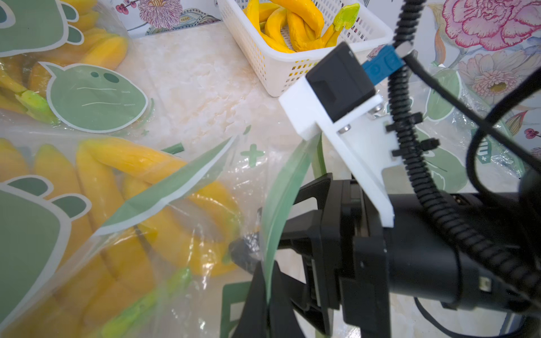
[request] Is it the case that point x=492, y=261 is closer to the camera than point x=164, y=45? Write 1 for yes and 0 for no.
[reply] 1
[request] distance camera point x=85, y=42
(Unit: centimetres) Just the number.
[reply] 29.2
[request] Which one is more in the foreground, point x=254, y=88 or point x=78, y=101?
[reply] point x=78, y=101
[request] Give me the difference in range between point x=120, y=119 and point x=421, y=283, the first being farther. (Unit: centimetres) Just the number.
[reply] 18.6
